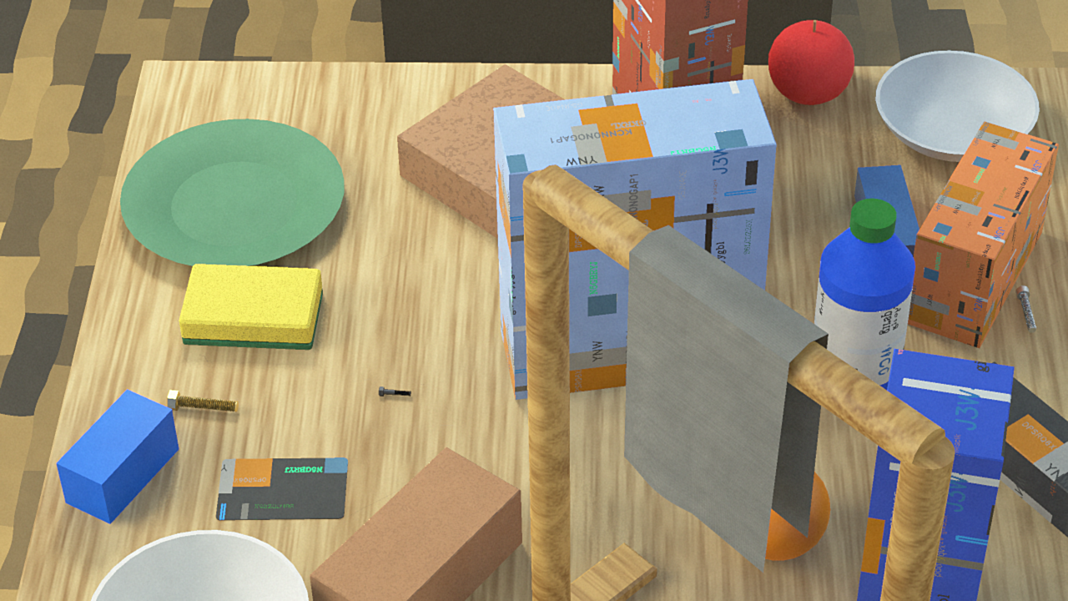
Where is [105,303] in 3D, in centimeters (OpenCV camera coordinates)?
(-31.4, 0.2, 170.3)

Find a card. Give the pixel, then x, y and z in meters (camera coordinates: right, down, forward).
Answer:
(282, 488), at (-0.170, 0.127, 1.573)

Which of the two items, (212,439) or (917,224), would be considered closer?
(212,439)

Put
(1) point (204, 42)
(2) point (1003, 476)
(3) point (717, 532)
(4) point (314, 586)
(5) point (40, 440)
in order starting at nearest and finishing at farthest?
(3) point (717, 532)
(4) point (314, 586)
(2) point (1003, 476)
(5) point (40, 440)
(1) point (204, 42)

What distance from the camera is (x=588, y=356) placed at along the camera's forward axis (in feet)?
5.278

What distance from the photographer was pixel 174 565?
4.875 feet

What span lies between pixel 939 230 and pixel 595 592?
0.360 m

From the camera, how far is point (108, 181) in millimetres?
3099

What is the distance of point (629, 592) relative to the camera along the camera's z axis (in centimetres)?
149.7

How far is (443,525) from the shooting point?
4.849 feet

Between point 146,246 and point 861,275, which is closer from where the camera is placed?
point 861,275

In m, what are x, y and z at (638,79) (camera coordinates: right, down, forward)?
(0.080, -0.169, 1.785)

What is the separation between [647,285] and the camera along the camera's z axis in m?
1.163

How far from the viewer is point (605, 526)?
1.546 m

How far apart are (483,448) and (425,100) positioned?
0.377 meters

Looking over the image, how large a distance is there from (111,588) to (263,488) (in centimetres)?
15.1

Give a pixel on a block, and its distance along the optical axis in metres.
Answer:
(118, 456), 1.543 metres

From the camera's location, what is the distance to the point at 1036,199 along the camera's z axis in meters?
1.671

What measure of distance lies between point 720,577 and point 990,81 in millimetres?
539
